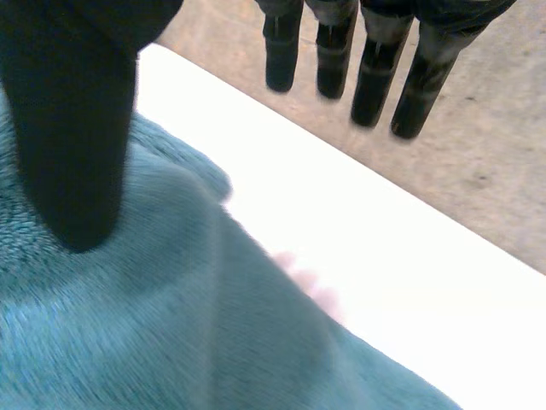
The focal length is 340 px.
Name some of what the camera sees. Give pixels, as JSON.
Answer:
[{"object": "towel", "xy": [128, 342]}]

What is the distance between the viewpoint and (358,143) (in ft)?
1.943

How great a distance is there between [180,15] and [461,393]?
2.789 feet

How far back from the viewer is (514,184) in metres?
0.474

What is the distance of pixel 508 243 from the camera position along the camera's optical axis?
49.4 cm

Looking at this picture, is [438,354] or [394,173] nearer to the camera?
[438,354]

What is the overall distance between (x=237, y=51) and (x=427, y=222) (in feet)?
1.633

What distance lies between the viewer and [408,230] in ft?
1.538

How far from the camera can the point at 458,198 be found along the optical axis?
520 mm

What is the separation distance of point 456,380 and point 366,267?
0.135m

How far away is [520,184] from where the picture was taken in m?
0.470

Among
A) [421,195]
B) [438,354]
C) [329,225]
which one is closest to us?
[438,354]

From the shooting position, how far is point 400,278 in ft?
1.275

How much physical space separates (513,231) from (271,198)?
14.15 inches

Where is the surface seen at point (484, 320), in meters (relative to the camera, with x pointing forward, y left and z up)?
(0.368, -0.237, -0.131)

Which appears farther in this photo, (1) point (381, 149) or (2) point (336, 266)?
(1) point (381, 149)

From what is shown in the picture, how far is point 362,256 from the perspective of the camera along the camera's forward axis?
401 mm

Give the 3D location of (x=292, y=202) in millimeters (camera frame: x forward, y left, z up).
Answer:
(452, -30, 0)
